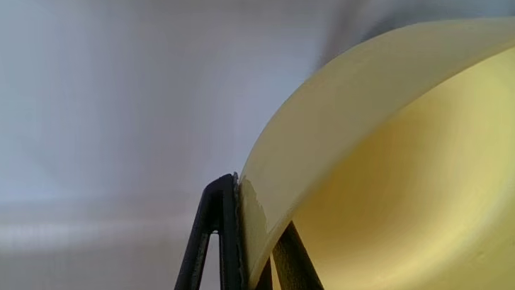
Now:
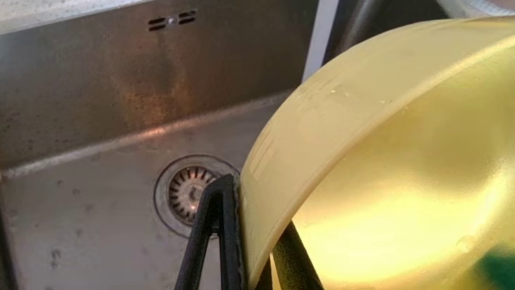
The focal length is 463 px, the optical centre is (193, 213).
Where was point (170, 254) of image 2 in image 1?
out of view
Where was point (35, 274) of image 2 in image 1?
out of view
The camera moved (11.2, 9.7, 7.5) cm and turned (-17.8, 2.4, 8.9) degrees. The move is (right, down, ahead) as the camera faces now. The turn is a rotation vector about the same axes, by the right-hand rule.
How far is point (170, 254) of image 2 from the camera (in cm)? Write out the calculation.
Same point in image 1: out of view, so can't triangulate
Estimated depth ≈ 53.8 cm
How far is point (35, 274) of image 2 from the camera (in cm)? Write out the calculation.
Same point in image 1: out of view, so can't triangulate
Estimated depth ≈ 51.4 cm
